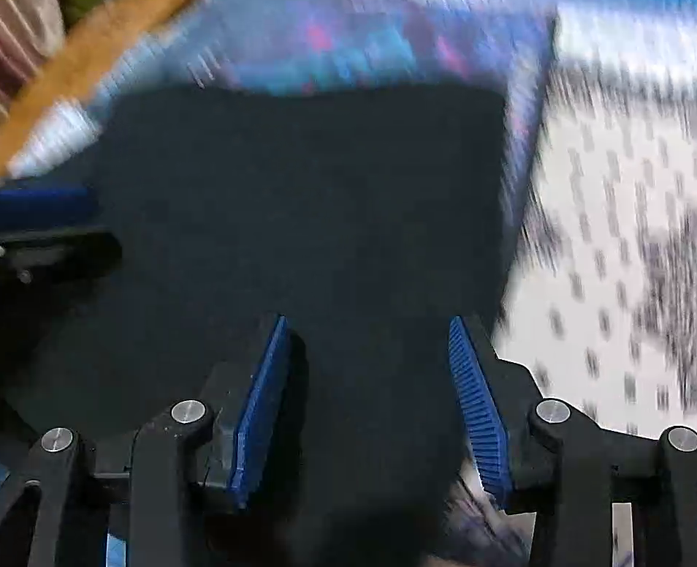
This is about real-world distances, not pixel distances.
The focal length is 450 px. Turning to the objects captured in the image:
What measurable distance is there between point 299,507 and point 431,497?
1.47 inches

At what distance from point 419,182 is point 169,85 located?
17.1cm

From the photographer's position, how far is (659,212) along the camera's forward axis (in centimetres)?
18.0

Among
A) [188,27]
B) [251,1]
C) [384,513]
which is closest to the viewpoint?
[384,513]

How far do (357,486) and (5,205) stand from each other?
0.178m

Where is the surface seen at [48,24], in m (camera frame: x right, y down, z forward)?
(-1.168, -0.922, 1.220)

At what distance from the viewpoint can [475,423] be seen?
0.089 metres

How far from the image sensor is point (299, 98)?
198 millimetres

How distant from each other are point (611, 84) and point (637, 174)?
0.240 feet

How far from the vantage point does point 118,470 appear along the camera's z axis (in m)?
0.070

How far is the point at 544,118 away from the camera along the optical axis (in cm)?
21.8

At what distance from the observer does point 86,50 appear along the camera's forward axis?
667mm

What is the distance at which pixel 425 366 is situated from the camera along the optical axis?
134 millimetres

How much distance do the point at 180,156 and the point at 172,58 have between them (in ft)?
1.140

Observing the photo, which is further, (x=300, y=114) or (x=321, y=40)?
(x=321, y=40)

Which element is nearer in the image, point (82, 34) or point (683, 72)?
point (683, 72)

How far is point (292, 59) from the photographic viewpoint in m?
0.257

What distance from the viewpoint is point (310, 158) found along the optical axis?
0.579ft

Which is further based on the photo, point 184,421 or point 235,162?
point 235,162

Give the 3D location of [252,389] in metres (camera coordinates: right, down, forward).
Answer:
(-0.019, 0.022, 0.089)

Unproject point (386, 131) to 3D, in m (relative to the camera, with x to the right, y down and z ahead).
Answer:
(0.015, -0.062, 0.176)

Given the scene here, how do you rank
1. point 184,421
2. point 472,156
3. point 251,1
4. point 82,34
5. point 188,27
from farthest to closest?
point 82,34
point 188,27
point 251,1
point 472,156
point 184,421

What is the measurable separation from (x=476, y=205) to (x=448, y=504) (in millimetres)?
102
